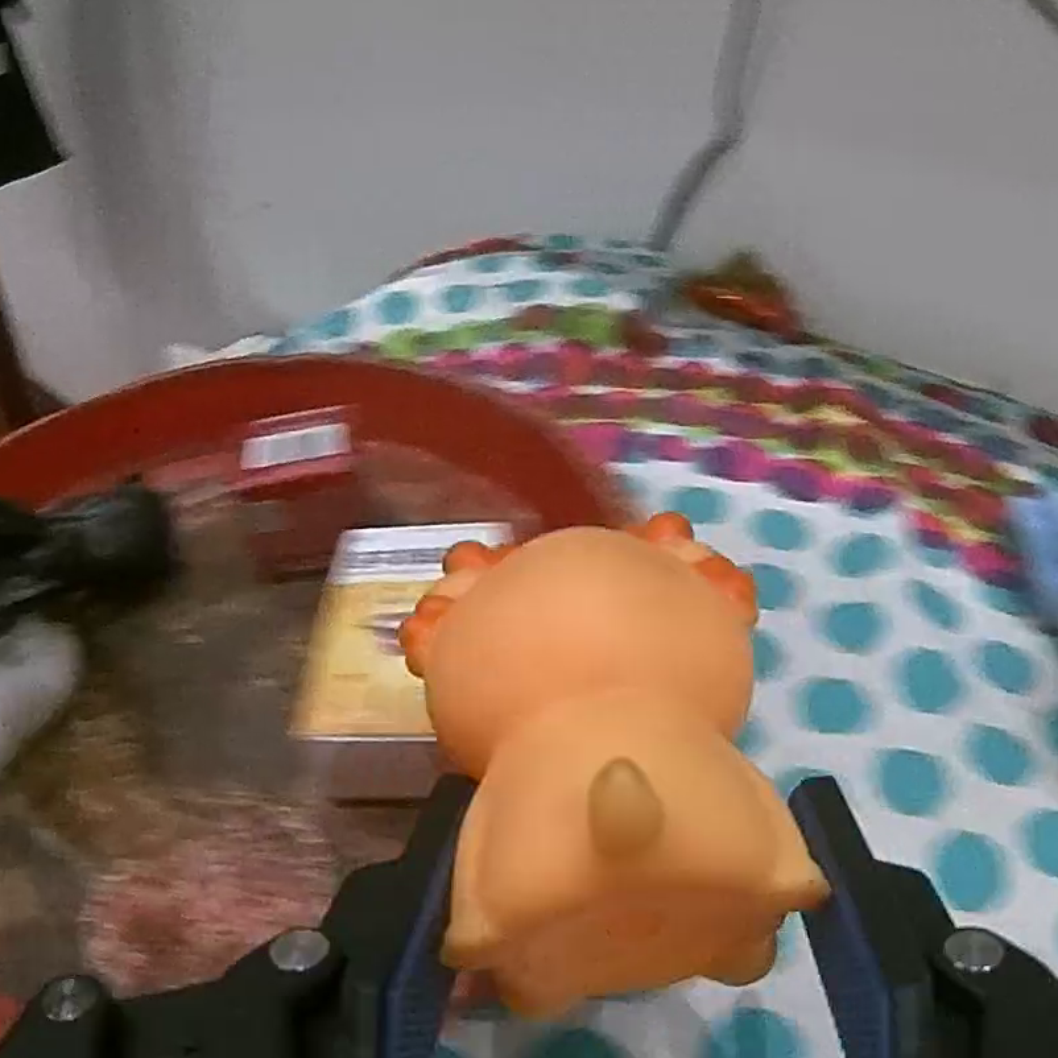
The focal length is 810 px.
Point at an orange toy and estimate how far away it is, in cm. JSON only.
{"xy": [585, 664], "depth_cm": 10.7}
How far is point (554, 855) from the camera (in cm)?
8.5
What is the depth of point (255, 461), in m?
0.258
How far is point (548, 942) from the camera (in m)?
0.088
